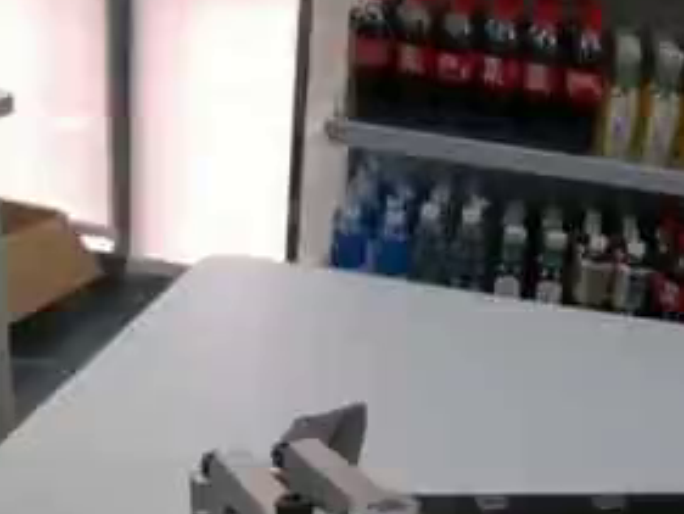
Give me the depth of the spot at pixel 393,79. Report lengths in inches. It's roughly 53.1 inches from the lens.
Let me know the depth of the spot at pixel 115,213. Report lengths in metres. Around 2.223 metres.
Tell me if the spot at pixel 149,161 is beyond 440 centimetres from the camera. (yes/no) No
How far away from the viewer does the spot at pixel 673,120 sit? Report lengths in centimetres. Maybe 124.9 centimetres.
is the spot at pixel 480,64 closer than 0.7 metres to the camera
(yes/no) No
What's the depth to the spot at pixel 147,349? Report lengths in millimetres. It's roughly 530 millimetres from the lens.
